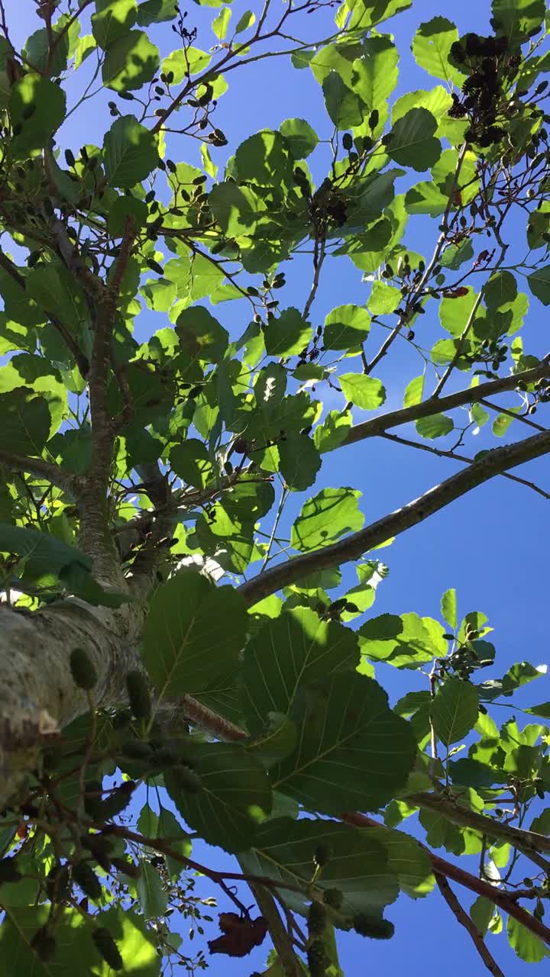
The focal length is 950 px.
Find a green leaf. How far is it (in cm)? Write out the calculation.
Pixel: (341, 868)
Edge pixels: (254, 841), (396, 882)
Apparent size = sqrt((396 - 254)^2 + (882 - 841)^2) = 148 px
Physical size: about 7.0 cm
Distance from the camera = focal length * physical size / apparent size = 950 * 7.0 / 148 = 44.9 cm
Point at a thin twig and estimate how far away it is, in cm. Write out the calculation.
Pixel: (458, 347)
Edge pixels: (435, 397), (480, 292)
Apparent size = sqrt((480 - 435)^2 + (397 - 292)^2) = 114 px
Physical size: about 11.1 cm
Distance from the camera = focal length * physical size / apparent size = 950 * 11.1 / 114 = 92.5 cm
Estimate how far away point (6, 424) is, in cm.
71.2
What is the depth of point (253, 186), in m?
0.88
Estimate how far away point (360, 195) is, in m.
0.83
